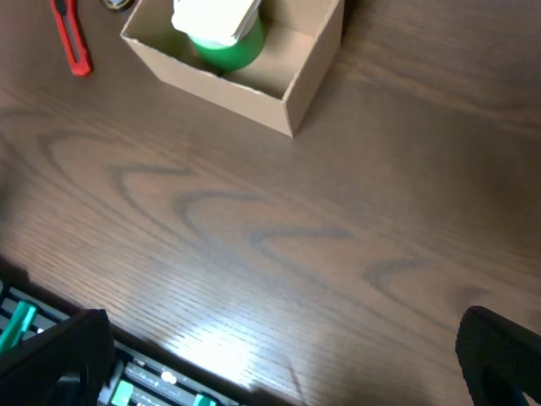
the point at (317, 170) distance from viewpoint:
43 cm
nearer to lens (the point at (184, 386) / the point at (160, 87)):
the point at (184, 386)
measured distance the point at (233, 326) to the point at (364, 95):
31 cm
